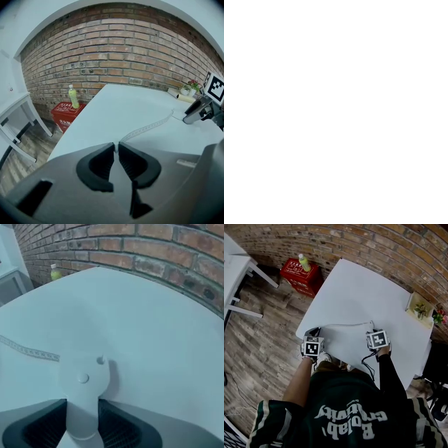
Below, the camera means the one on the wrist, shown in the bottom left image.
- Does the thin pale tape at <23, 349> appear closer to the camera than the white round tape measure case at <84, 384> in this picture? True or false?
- false
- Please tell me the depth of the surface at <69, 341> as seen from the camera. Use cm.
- 15.7cm
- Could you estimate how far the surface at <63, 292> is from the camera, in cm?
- 27.1cm
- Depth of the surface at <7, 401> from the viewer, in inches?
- 3.2in
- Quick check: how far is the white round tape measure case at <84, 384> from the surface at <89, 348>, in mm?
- 56mm
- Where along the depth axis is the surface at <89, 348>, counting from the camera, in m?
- 0.151m
